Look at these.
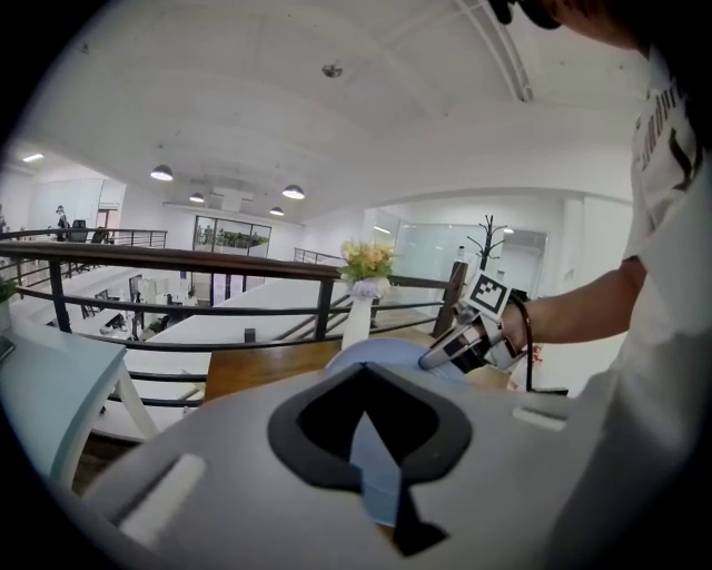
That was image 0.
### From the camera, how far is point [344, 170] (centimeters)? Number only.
377

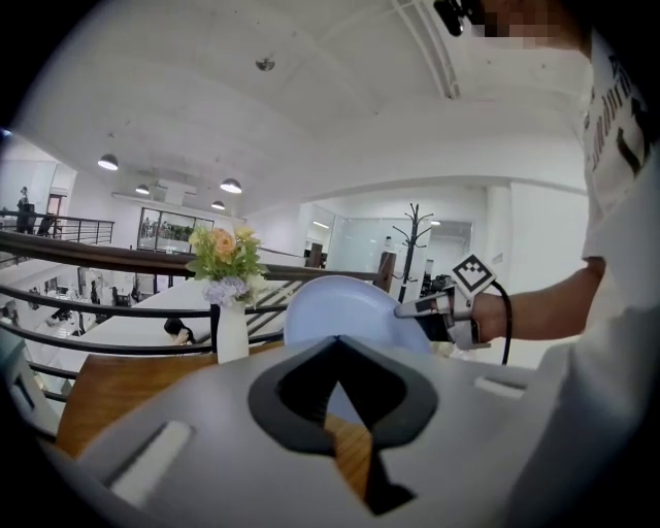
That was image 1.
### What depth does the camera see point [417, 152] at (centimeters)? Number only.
149

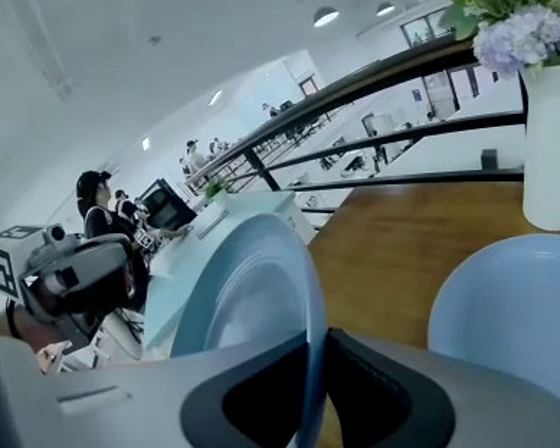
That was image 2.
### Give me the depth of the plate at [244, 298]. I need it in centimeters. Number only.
19

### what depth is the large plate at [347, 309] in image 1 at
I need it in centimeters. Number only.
28

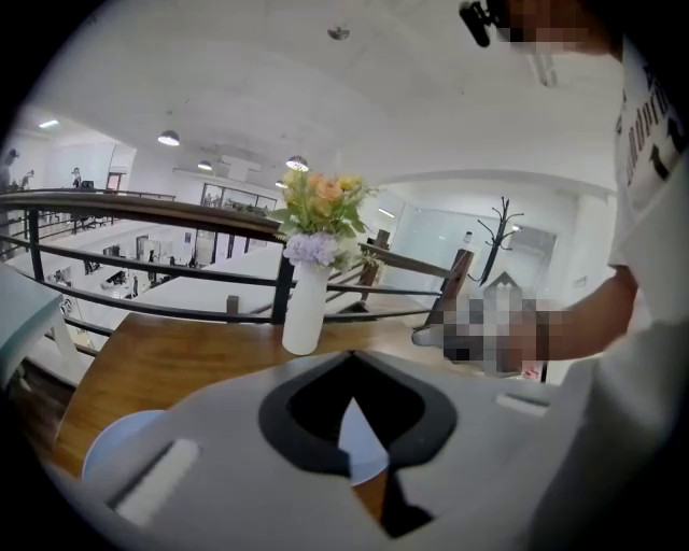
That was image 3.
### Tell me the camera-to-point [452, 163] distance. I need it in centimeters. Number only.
148

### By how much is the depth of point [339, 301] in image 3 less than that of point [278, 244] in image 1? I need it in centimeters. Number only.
133

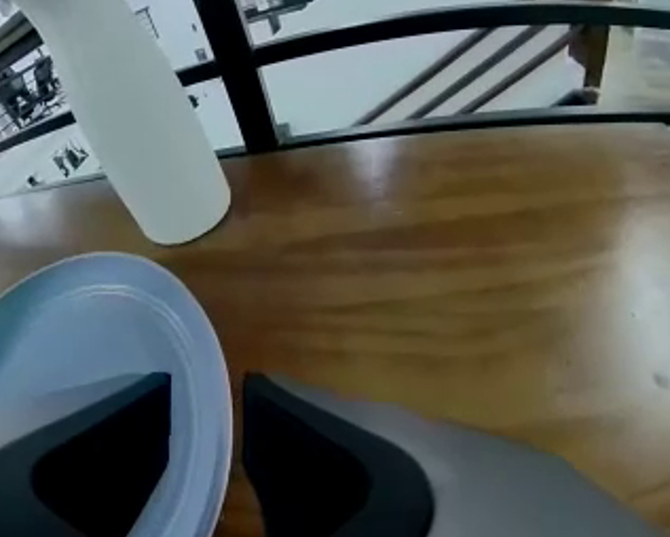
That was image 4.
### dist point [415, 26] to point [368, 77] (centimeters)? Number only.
165

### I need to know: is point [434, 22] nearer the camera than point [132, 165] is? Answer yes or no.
No.

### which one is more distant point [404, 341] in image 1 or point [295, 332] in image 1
point [404, 341] in image 1

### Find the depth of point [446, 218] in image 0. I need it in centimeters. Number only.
360

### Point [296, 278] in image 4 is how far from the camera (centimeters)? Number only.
22

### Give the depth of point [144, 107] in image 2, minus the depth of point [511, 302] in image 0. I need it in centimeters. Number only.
323

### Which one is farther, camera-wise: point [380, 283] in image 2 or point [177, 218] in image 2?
point [177, 218] in image 2

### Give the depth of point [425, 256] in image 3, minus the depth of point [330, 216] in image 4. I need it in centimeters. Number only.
344

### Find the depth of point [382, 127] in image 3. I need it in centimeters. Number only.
249

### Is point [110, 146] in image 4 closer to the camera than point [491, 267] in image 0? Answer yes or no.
Yes.

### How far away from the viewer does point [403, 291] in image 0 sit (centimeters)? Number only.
447

